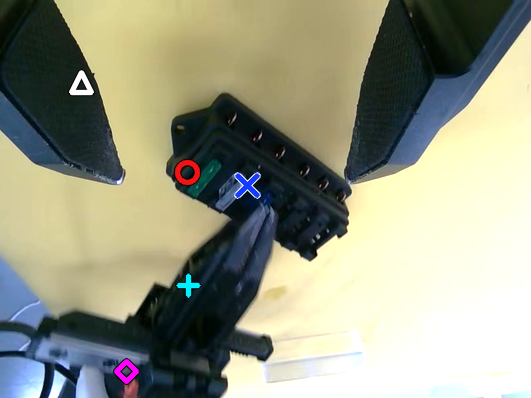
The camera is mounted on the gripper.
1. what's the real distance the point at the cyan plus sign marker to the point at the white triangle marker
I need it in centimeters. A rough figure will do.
approx. 9 centimetres
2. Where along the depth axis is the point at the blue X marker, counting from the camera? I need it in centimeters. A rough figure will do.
approx. 15 centimetres
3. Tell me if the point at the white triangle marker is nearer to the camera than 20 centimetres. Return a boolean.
true
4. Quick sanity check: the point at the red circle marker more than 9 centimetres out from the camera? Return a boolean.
true
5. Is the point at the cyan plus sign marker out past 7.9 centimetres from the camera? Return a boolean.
true
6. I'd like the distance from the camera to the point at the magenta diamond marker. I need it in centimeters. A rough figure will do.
approx. 15 centimetres
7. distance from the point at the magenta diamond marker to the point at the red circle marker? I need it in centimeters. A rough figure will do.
approx. 10 centimetres
